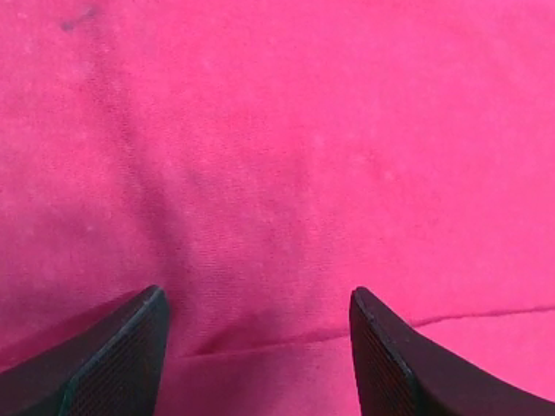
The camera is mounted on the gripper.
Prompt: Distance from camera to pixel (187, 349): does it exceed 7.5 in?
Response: No.

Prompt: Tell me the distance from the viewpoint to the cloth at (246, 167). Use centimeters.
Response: Around 16.5 cm.

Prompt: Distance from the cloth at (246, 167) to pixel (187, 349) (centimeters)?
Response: Around 5.4 cm.

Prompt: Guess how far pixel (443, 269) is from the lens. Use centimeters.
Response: Around 20.2 cm.

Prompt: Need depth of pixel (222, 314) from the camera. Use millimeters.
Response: Around 155 mm.

